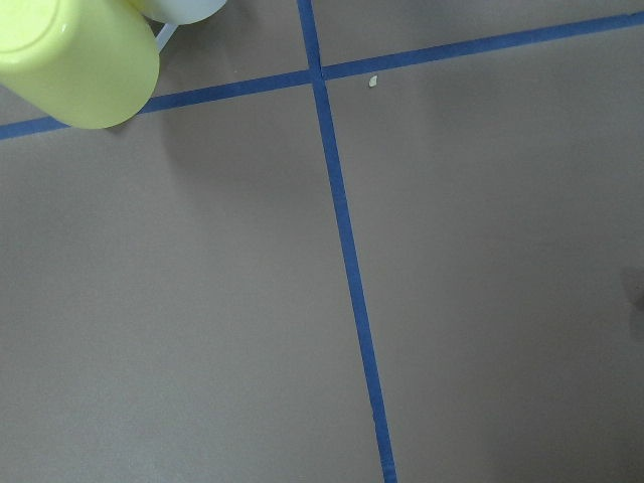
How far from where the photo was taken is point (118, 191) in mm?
335

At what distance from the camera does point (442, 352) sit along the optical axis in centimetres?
35.2

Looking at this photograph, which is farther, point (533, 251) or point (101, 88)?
point (533, 251)

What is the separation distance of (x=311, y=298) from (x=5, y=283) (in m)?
0.221

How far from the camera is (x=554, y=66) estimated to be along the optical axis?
0.340m

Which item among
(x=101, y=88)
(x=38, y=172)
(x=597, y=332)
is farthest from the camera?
(x=597, y=332)

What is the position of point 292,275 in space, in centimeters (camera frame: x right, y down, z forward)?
(-2.2, 2.3, 34.4)

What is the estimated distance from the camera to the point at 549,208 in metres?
0.347

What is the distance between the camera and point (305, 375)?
35.0cm

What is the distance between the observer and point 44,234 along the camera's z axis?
0.335 meters

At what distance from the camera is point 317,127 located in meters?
0.337

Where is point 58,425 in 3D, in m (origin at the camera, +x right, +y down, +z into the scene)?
(-0.196, 0.134, 0.346)

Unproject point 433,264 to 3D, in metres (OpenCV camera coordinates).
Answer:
(0.082, 0.015, 0.347)

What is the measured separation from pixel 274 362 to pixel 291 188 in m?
0.130

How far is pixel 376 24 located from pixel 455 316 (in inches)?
8.66

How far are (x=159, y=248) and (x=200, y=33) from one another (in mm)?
155

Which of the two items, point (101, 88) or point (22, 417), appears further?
point (22, 417)

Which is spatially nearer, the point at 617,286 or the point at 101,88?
the point at 101,88

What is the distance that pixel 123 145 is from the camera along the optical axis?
13.12 inches

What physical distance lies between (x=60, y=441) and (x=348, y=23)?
371 mm

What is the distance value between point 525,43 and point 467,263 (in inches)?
6.47

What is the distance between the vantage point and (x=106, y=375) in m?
0.345

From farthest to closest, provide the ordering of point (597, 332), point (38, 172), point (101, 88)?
point (597, 332) > point (38, 172) > point (101, 88)
